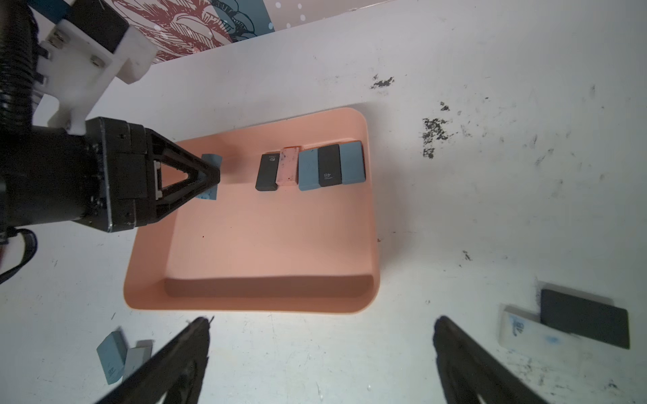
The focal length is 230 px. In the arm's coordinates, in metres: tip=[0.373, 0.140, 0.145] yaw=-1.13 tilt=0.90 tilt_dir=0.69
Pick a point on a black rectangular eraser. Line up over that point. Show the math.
Black rectangular eraser: at (329, 152)
Where the gripper would land: (362, 315)
Error right in the picture ≈ -0.027 m
Error up in the picture ≈ 0.159 m
Picture right, in the arm's axes = (cos(yaw), sin(yaw)) = (cos(-1.13), sin(-1.13)) = (0.427, -0.904)
Picture up, in the arm's axes = (-sin(yaw), cos(yaw)) = (0.904, 0.427)
Move = error right * picture right + error up * picture up = -0.027 * (0.427, -0.904) + 0.159 * (0.904, 0.427) = (0.132, 0.092) m
New position = tip + move = (0.373, 0.140) + (0.132, 0.092) = (0.505, 0.232) m
Length of the move = sqrt(0.132^2 + 0.092^2) = 0.161 m
Lined up already (within 0.02 m)? 0.161 >= 0.02, so no
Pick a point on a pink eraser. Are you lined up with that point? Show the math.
Pink eraser: at (288, 160)
Where the gripper would land: (362, 315)
Error right in the picture ≈ -0.078 m
Error up in the picture ≈ 0.156 m
Picture right, in the arm's axes = (cos(yaw), sin(yaw)) = (cos(-1.13), sin(-1.13)) = (0.427, -0.904)
Picture up, in the arm's axes = (-sin(yaw), cos(yaw)) = (0.904, 0.427)
Move = error right * picture right + error up * picture up = -0.078 * (0.427, -0.904) + 0.156 * (0.904, 0.427) = (0.108, 0.137) m
New position = tip + move = (0.373, 0.140) + (0.108, 0.137) = (0.481, 0.277) m
Length of the move = sqrt(0.108^2 + 0.137^2) = 0.174 m
Lined up (within 0.02 m)? 0.174 >= 0.02, so no
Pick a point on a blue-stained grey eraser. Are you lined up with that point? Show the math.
Blue-stained grey eraser: at (353, 174)
Where the gripper would land: (362, 315)
Error right in the picture ≈ 0.000 m
Error up in the picture ≈ 0.129 m
Picture right, in the arm's axes = (cos(yaw), sin(yaw)) = (cos(-1.13), sin(-1.13)) = (0.427, -0.904)
Picture up, in the arm's axes = (-sin(yaw), cos(yaw)) = (0.904, 0.427)
Move = error right * picture right + error up * picture up = 0.000 * (0.427, -0.904) + 0.129 * (0.904, 0.427) = (0.117, 0.055) m
New position = tip + move = (0.373, 0.140) + (0.117, 0.055) = (0.490, 0.195) m
Length of the move = sqrt(0.117^2 + 0.055^2) = 0.129 m
Lined up (within 0.02 m)? 0.129 >= 0.02, so no
